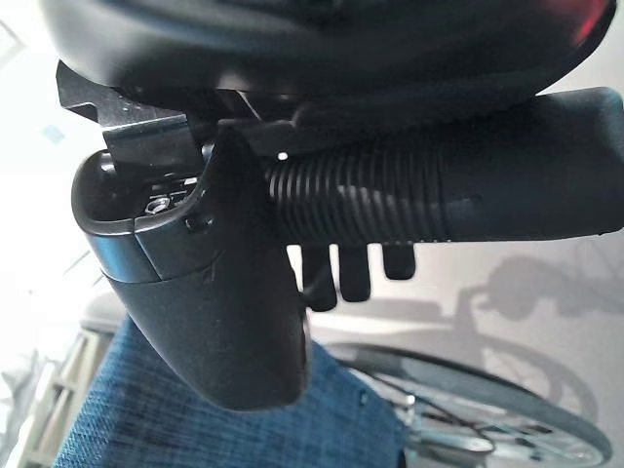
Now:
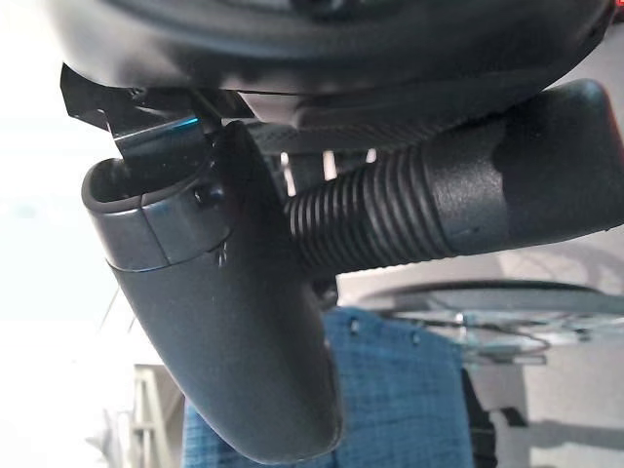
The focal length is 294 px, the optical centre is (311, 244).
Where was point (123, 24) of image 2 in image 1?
on the gripper
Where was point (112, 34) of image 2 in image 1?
on the gripper
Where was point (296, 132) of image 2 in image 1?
on the gripper
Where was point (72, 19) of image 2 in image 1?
on the gripper
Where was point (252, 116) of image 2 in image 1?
on the gripper
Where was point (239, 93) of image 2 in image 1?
on the gripper
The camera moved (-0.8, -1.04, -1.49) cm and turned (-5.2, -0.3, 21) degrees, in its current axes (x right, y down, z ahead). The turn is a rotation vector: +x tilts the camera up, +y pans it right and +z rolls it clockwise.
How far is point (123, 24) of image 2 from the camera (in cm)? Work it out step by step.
Same point in image 1: it moves with the camera, so can't triangulate
Estimated depth ~ 4.3 cm
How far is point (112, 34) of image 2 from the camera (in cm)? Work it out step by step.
Same point in image 1: it moves with the camera, so can't triangulate
Estimated depth ~ 4.4 cm
